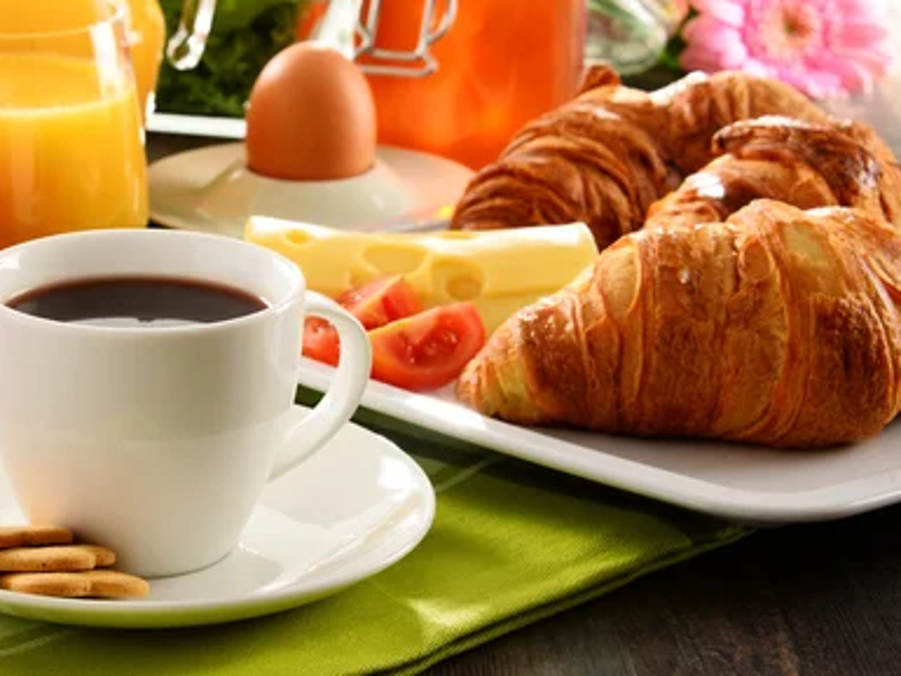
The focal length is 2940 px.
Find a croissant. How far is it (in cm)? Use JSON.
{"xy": [616, 153], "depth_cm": 92.2}
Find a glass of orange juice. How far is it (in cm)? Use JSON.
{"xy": [10, 129], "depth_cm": 88.3}
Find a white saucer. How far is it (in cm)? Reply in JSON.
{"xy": [246, 583], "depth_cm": 69.0}
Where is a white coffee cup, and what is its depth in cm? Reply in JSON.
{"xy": [153, 394], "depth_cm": 67.5}
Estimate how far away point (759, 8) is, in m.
1.102
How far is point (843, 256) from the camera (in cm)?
76.6
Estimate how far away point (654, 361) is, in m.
0.759
